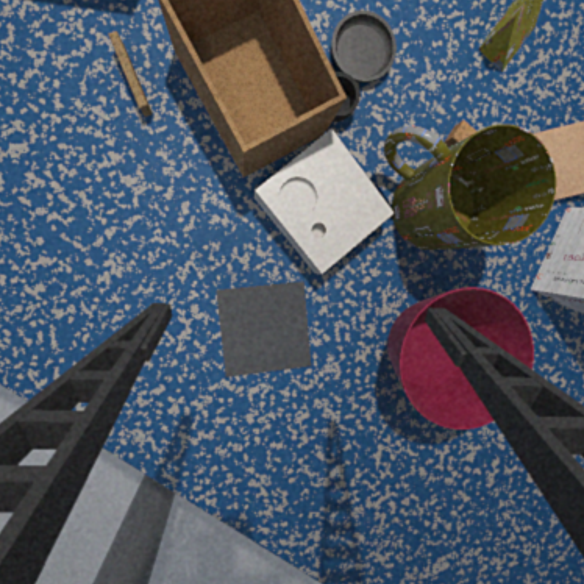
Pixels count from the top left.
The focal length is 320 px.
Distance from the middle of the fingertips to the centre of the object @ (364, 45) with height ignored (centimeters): 22.0
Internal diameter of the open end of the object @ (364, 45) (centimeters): 5.0
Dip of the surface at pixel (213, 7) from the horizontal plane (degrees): 90
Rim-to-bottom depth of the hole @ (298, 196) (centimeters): 0.5
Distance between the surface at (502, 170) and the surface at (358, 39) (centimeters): 16.4
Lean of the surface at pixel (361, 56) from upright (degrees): 90
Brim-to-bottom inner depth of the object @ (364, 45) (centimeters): 0.7
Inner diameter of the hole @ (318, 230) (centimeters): 1.3
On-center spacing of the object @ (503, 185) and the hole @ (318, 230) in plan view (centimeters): 11.5
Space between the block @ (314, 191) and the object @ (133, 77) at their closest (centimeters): 10.5
